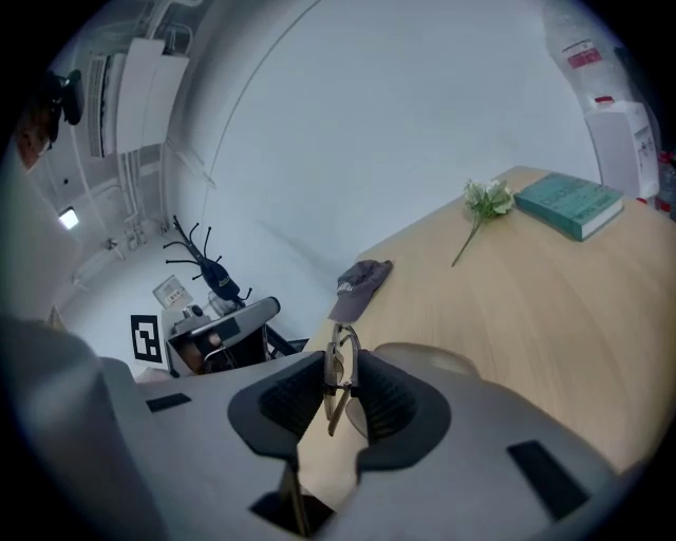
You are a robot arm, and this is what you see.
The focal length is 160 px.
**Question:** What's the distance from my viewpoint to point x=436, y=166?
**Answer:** 67.2 centimetres.

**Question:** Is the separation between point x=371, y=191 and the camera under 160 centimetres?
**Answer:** Yes.

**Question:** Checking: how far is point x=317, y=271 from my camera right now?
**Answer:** About 146.1 centimetres from the camera.

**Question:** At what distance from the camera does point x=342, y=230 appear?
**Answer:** Roughly 112.4 centimetres from the viewpoint.

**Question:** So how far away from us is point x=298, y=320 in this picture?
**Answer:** 207.2 centimetres from the camera.

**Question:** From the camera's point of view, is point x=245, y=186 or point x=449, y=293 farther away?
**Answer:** I'd go with point x=245, y=186.

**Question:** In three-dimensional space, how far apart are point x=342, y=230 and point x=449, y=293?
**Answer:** I get 90.7 centimetres.

